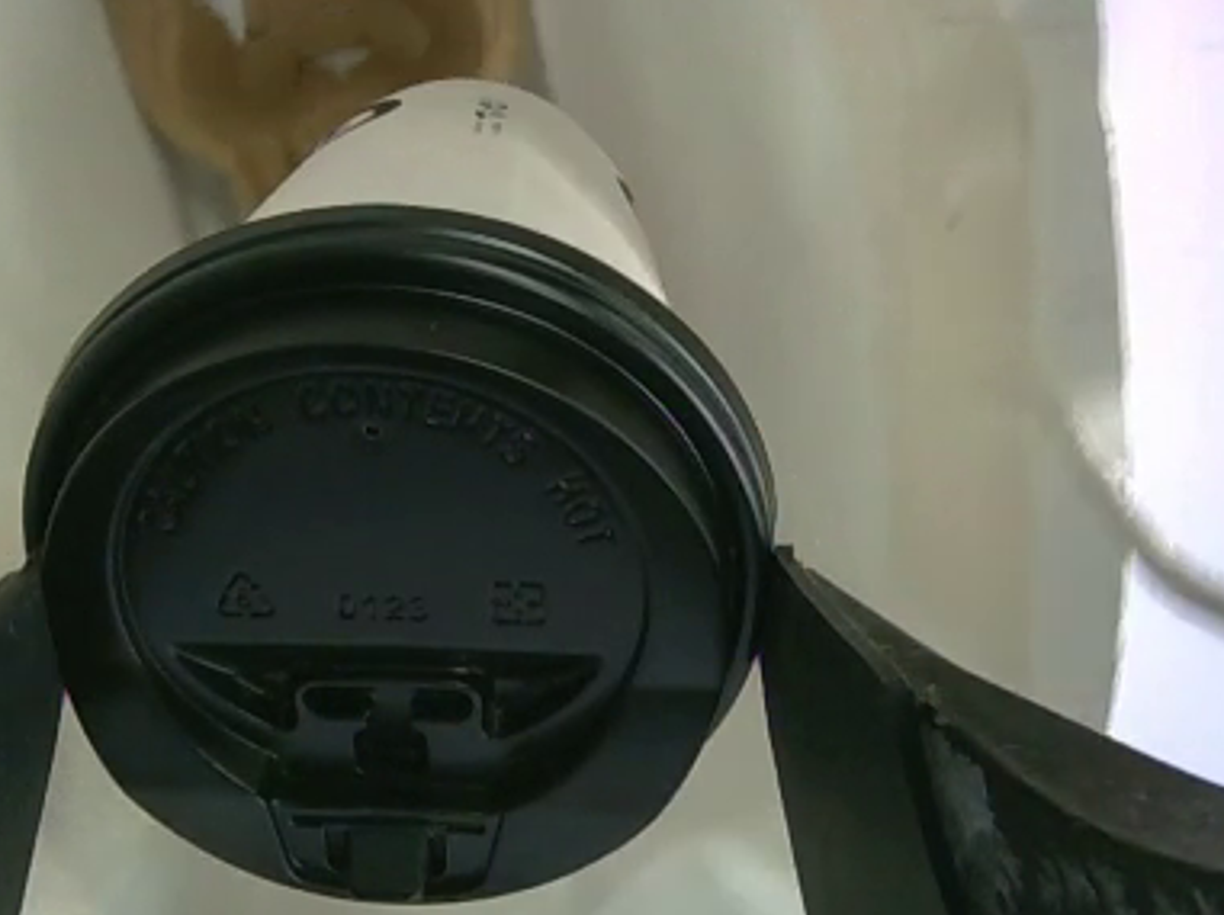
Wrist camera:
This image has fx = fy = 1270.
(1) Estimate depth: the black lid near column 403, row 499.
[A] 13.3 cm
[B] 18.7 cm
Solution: A
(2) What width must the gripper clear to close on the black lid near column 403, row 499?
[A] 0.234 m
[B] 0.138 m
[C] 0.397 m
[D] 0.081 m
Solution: D
